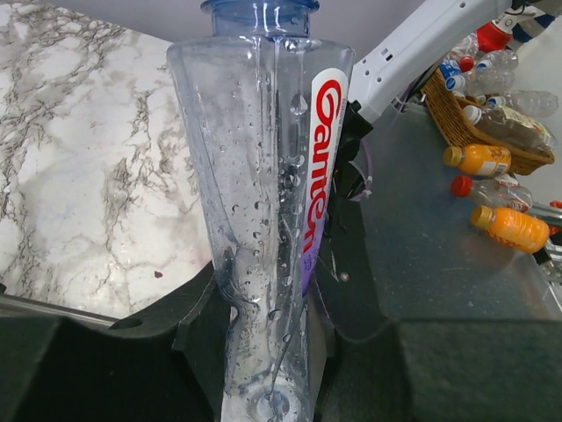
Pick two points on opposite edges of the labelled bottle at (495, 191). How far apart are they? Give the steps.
Actual span ≈ 16.4 cm
Endpoints: (451, 185), (531, 197)
Span in the image = √((531 − 451)² + (197 − 185)²) = 81 px
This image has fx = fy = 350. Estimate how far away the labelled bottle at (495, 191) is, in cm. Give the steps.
Distance = focal length × actual span / span in the image = 350 × 16.4 / 81 = 70.9 cm
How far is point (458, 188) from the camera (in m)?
0.658
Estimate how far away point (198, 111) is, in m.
0.087
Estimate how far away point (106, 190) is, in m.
0.415
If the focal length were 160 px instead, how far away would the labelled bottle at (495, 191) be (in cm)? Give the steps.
Distance = focal length × actual span / span in the image = 160 × 16.4 / 81 = 32.4 cm
